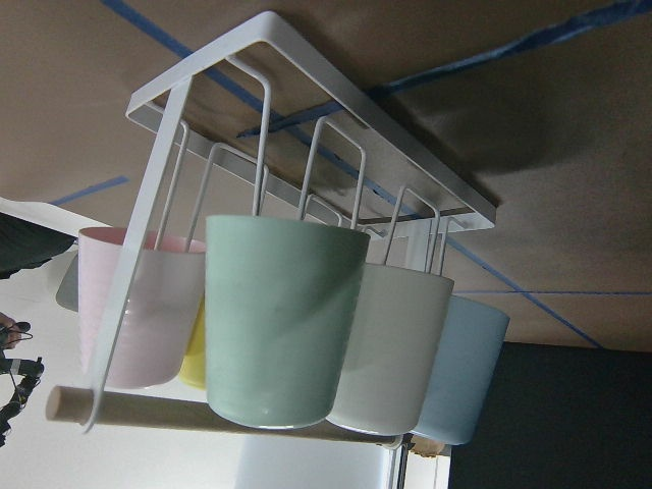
How far back from the lens is the point at x=508, y=229 (metres)? Reply in plain English.
Answer:
Somewhere near 0.385 m.
How far off is the point at x=95, y=73 from whoever took this picture (metres)? Reply in plain English.
Answer:
Depth: 0.270 m.
The point at x=462, y=396 is it farther from camera than the point at x=157, y=162? (Y/N)
Answer:
Y
How far is the point at x=90, y=144 from the point at x=508, y=229 (metres)? Reply in plain English.
Answer:
Looks like 0.338 m.
Quick one: depth of the point at x=64, y=131 (metres)? Reply in plain English.
Answer:
0.353 m, roughly.
The point at x=369, y=143 is how far from the camera (metres)? Reply in plain English.
Answer:
Roughly 0.289 m from the viewpoint.
Tell me how far into the scene the point at x=90, y=144 sits, measured from the camera. Measure in metres. Reply in plain English.
Answer:
The point at x=90, y=144 sits about 0.366 m away.
